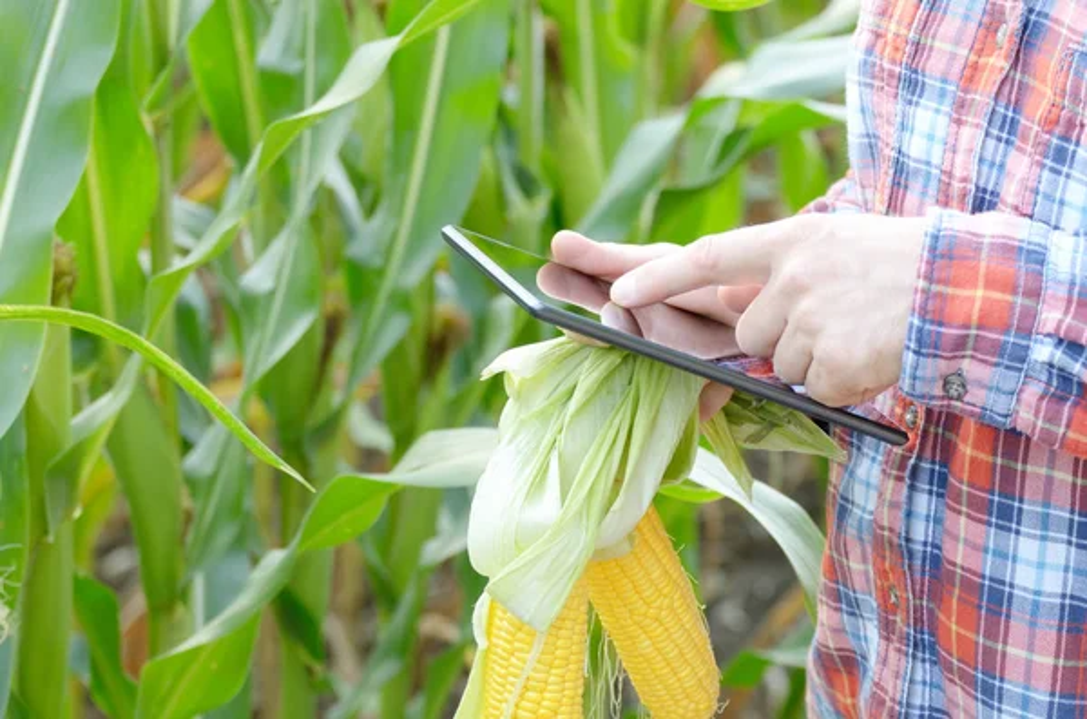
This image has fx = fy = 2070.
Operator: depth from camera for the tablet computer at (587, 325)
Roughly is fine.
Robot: about 1.1 m
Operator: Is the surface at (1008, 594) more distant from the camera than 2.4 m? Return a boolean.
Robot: false
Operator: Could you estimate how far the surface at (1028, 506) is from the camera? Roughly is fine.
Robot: about 1.2 m
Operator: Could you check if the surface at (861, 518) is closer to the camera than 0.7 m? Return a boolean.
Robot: false
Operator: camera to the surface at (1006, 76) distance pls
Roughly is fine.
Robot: about 1.2 m
